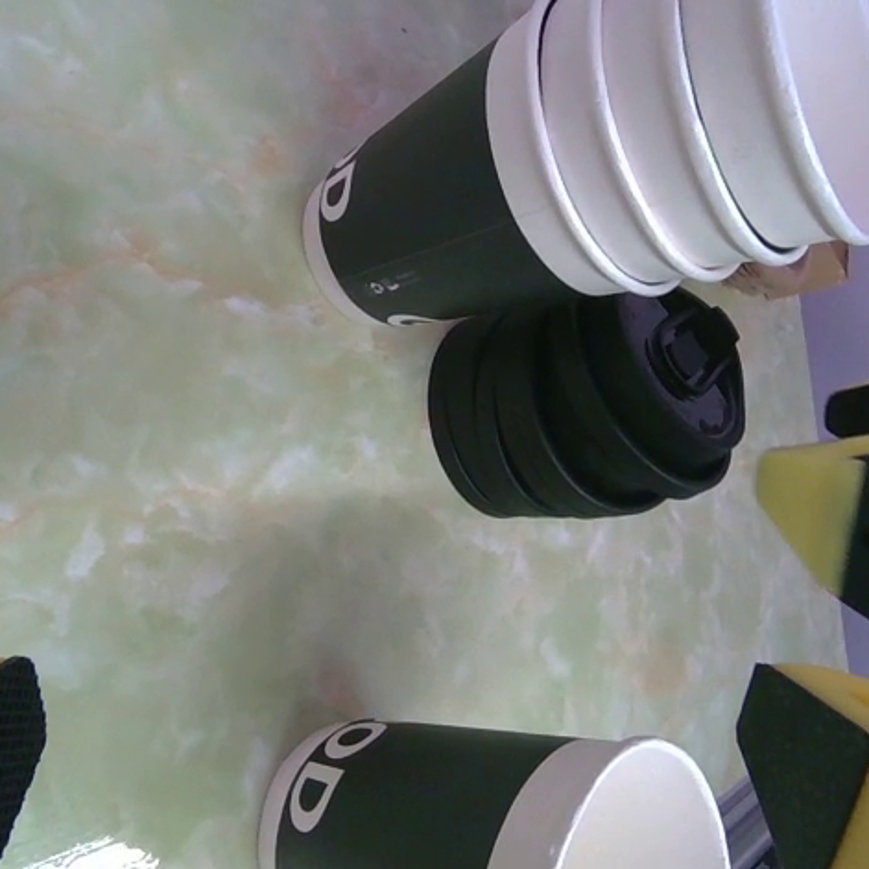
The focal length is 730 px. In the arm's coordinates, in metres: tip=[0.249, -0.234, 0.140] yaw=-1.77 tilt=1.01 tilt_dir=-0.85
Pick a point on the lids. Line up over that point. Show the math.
Lids: at (583, 408)
Going straight down, the gripper lands at: (49, 617)
Gap right in the image: about 0.135 m
Gap up in the image: about 0.068 m
Image right, in the arm's axes = (cos(yaw), sin(yaw)) = (cos(-1.77), sin(-1.77)) = (-0.198, -0.980)
Image up, in the arm's axes = (-sin(yaw), cos(yaw)) = (0.980, -0.198)
Move = gap right * image right + gap up * image up = 0.135 * (-0.198, -0.980) + 0.068 * (0.980, -0.198) = (0.040, -0.146) m
New position = tip + move = (0.249, -0.234) + (0.040, -0.146) = (0.289, -0.380) m
Length of the move = sqrt(0.040^2 + (-0.146)^2) = 0.151 m
Lined up to begin with (within 0.02 m)? 0.151 >= 0.02, so no
